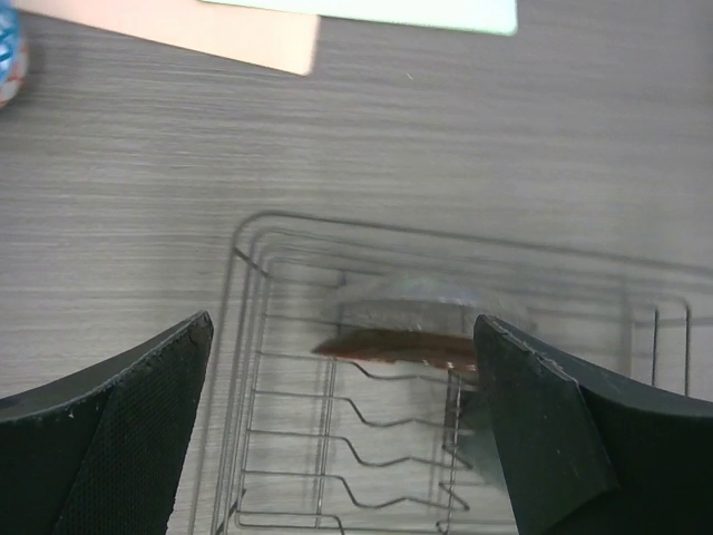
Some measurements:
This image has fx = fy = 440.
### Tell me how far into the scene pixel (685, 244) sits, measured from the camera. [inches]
17.5

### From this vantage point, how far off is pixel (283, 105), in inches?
15.2

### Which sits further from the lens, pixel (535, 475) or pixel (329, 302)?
pixel (329, 302)

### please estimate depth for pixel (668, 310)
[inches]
17.1

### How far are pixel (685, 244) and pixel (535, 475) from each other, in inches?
18.0

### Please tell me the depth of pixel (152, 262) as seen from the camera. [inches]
14.0

